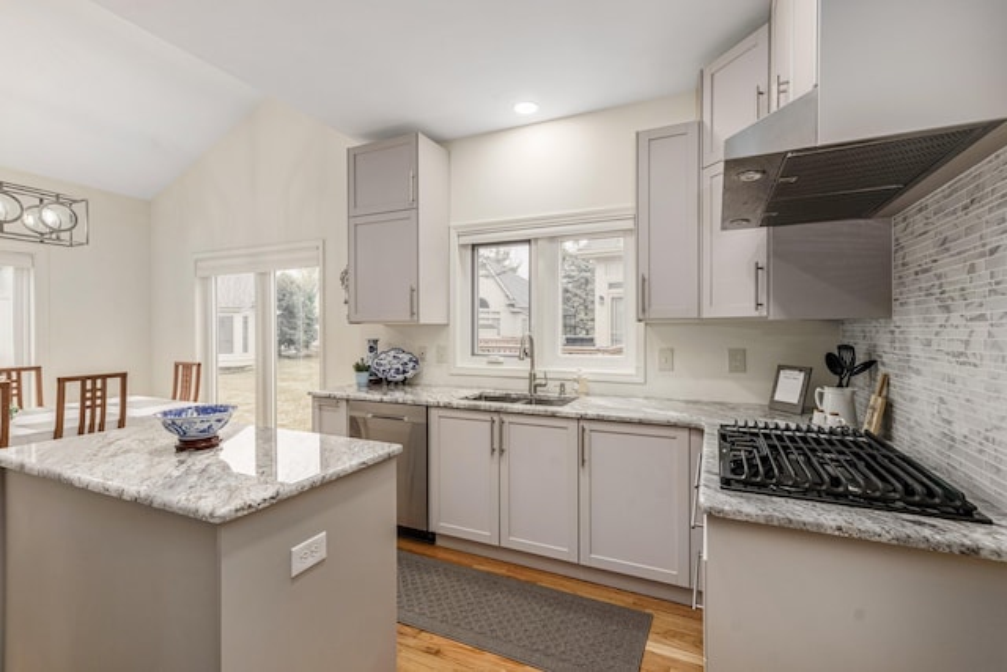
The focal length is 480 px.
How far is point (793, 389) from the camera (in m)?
2.379
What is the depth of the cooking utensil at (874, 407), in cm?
179.2
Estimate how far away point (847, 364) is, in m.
2.158
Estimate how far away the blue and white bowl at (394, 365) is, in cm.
340.0
